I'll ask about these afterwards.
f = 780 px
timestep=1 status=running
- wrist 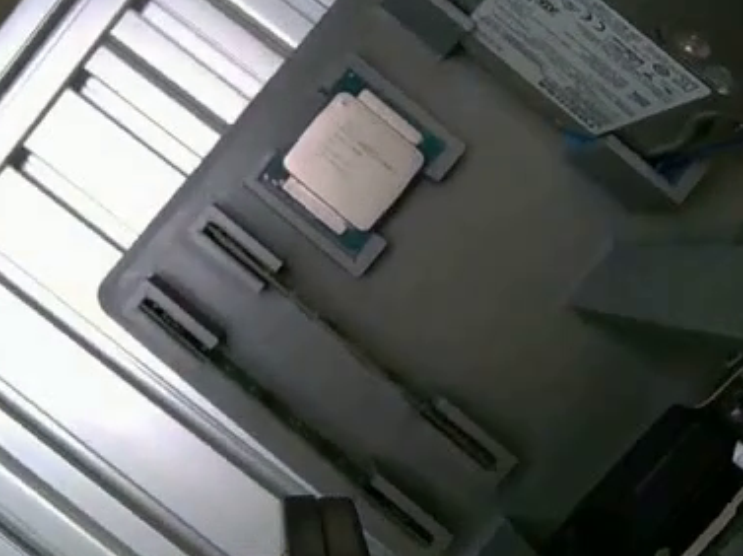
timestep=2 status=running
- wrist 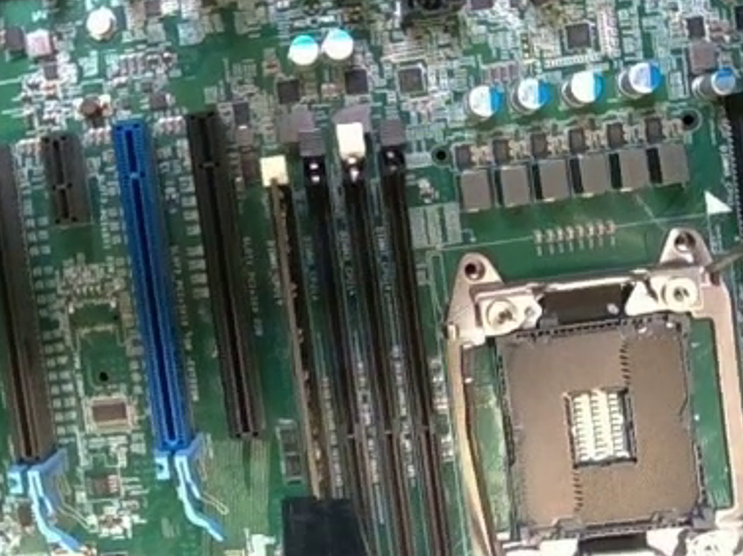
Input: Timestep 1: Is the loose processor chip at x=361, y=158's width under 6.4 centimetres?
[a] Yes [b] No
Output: a
